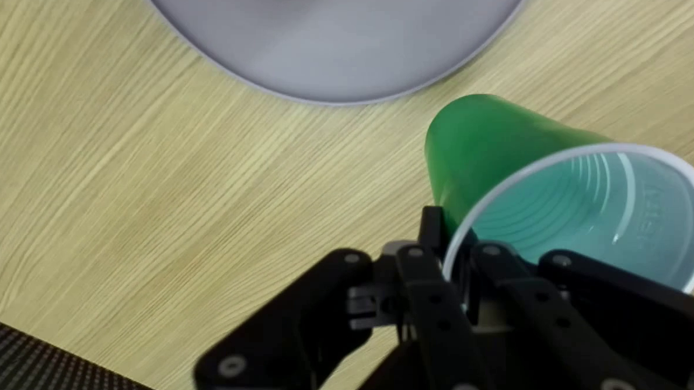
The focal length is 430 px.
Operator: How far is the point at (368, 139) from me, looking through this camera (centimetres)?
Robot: 33.5
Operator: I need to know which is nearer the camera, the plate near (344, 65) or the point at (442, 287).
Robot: point at (442, 287)
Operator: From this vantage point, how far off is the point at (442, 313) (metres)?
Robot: 0.093
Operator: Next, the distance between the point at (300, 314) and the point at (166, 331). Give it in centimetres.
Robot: 44.1
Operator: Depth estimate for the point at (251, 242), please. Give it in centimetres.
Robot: 40.2
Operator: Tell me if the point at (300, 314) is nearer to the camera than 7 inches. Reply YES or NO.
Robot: YES
